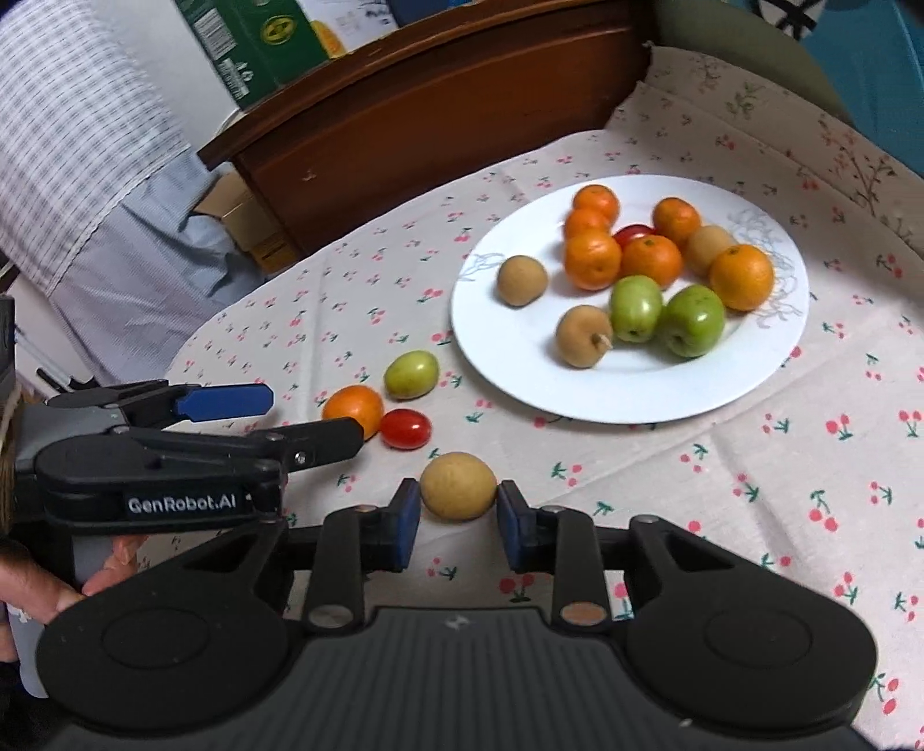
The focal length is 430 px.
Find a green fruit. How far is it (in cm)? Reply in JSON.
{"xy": [636, 301], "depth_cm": 18.2}
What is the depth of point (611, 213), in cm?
24.2
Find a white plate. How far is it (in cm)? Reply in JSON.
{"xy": [640, 384], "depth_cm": 17.6}
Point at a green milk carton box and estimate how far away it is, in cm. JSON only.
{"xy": [258, 45], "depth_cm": 27.3}
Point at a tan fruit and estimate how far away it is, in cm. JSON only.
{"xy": [585, 330], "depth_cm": 18.4}
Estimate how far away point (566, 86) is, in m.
0.331
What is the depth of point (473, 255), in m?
0.273
